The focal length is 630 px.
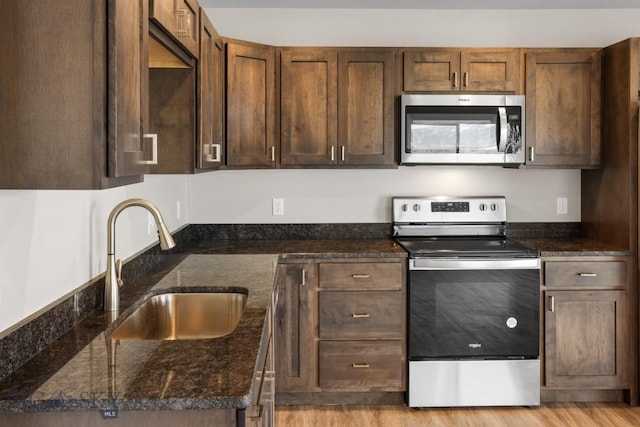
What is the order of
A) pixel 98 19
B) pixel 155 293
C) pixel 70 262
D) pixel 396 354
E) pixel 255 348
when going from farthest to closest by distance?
pixel 396 354, pixel 155 293, pixel 70 262, pixel 255 348, pixel 98 19

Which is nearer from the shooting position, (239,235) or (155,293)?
(155,293)

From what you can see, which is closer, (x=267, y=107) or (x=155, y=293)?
(x=155, y=293)

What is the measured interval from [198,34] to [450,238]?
6.89 ft

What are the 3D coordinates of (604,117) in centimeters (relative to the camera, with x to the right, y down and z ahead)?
(170, -57, 375)

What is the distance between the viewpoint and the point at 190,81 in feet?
8.73

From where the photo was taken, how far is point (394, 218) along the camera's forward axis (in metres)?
4.06

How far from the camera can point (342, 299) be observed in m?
3.50

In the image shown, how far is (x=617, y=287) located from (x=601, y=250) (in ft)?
0.74

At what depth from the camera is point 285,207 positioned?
13.5 ft

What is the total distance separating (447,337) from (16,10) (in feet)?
9.03

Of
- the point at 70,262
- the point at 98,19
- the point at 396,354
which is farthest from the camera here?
the point at 396,354

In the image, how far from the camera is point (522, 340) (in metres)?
3.48

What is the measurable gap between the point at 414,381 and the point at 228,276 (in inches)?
53.7

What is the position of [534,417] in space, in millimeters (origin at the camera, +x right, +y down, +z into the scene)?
(1159, 1102, 3400)

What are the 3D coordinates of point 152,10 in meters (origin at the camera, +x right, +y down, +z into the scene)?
(-0.47, -0.56, 1.75)

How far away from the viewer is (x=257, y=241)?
13.3ft

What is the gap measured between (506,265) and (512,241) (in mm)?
452

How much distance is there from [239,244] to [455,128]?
148 cm

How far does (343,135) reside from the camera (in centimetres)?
376

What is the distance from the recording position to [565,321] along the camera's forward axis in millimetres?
3510

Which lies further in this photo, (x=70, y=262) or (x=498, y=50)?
(x=498, y=50)

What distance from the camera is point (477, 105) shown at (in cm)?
371
